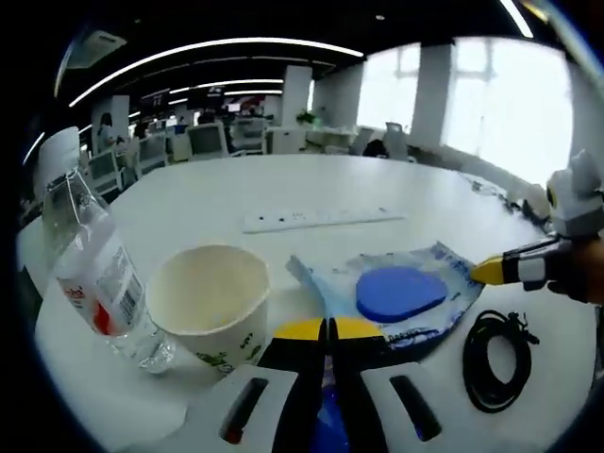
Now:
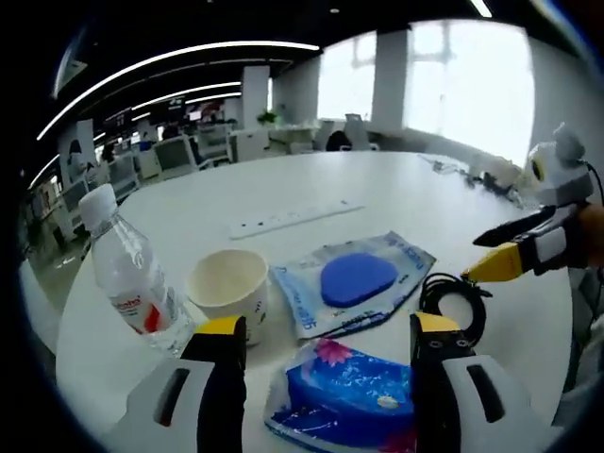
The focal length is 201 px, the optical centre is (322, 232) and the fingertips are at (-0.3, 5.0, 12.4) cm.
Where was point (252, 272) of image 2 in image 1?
[249, 281]
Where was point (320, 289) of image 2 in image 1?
[355, 300]
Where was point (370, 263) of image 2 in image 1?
[415, 278]
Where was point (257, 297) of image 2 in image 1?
[248, 326]
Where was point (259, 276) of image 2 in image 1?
[259, 291]
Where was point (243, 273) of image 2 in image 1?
[235, 281]
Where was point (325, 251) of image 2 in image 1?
[361, 260]
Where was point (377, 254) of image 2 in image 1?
[423, 269]
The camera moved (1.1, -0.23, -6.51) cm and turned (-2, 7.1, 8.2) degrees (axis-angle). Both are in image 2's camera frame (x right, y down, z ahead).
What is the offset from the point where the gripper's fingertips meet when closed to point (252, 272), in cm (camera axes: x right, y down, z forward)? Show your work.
In image 1: (249, 281)
Lens distortion: small
With the camera's turn undone = (249, 281) rotated by (2, -7.1, -8.2) degrees = (228, 288)
Parallax in x = 228 - 252 = -24 px
Pixels from centre = 228 - 322 = -94 px
Depth = (focal length * move right - pixels from centre * move ahead) / parallax = (201 * 1.1 - (-94) * (-6.51)) / (-24) = (221.1 - 611.94) / (-24) = -390.84 / (-24) = 16.3 cm
Right of the camera ≈ -6.1 cm
Down from the camera ≈ 3.4 cm
From the fingertips = (right, down, depth) - fingertips = (-6.1, 3.4, 16.3) - (-0.3, 5.0, 12.4) = (-5.8, -1.6, 3.9) cm
Between the fingers? no
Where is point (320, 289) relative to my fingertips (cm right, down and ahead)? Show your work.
In image 1: (355, 300)
Lens distortion: too large to triangulate
Depth by eye ≈ 23.4 cm
Right of the camera = (x - centre x) * depth / focal length = (320 - 322) * 23.4 / 201 = -0.2 cm
Down from the camera = (y - centre y) * depth / focal length = (289 - 232) * 23.4 / 201 = 6.6 cm
From the fingertips = (right, down, depth) - fingertips = (-0.2, 6.6, 23.4) - (-0.3, 5.0, 12.4) = (0.1, 1.6, 11.0) cm
Between the fingers? no
